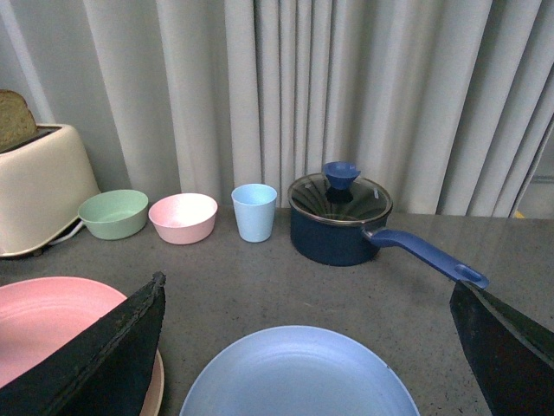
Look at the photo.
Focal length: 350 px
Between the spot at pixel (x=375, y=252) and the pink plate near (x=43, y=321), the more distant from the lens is the spot at pixel (x=375, y=252).
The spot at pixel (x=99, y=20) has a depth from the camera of 523 millimetres.
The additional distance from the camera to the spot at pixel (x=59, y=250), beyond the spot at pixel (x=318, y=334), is 163 millimetres.
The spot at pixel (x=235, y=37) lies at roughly 522 millimetres from the camera.
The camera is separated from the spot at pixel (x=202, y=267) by 526 millimetres.
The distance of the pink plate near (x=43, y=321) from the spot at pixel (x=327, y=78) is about 522 millimetres.
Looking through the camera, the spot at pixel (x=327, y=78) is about 557 millimetres away.
